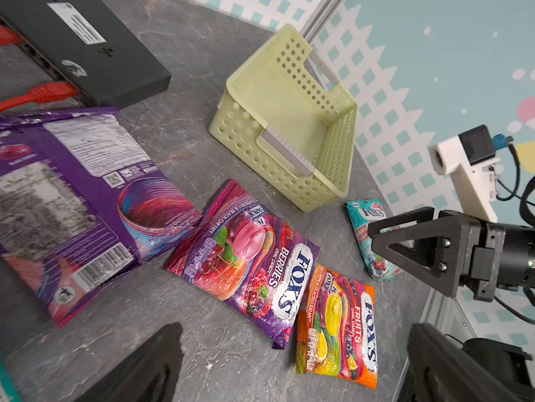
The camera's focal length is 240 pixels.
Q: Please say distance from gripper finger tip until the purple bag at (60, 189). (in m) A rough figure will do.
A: The separation between the fingertips and the purple bag at (60, 189) measures 0.21m.
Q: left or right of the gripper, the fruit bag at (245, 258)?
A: From the hand's current position, the fruit bag at (245, 258) is to the left.
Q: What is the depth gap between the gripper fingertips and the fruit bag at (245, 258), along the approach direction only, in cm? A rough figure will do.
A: Along the gripper's pointing direction, the fruit bag at (245, 258) lies ahead of the fingertips by 15cm.
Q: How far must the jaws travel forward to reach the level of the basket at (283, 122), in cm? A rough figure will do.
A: Measured along the approach axis, the fingertips are short of the basket at (283, 122) by 41cm.
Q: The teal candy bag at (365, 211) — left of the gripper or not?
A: No
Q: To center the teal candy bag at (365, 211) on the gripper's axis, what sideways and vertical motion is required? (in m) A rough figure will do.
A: To line the gripper up with the teal candy bag at (365, 211) in its own frame, it should move 0.15m to the right and 0.14m down.
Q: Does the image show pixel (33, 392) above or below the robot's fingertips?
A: Pixel (33, 392) appears below the robot's fingertips in the image.
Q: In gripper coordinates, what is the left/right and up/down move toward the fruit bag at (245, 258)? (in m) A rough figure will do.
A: To line the gripper up with the fruit bag at (245, 258) in its own frame, it should move 0.05m to the left and 0.08m down.
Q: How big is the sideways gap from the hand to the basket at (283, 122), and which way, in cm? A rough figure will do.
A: Measured sideways from the fingers, the position of the basket at (283, 122) is 2cm to the left.
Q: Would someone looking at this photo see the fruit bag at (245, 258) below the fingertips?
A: No.
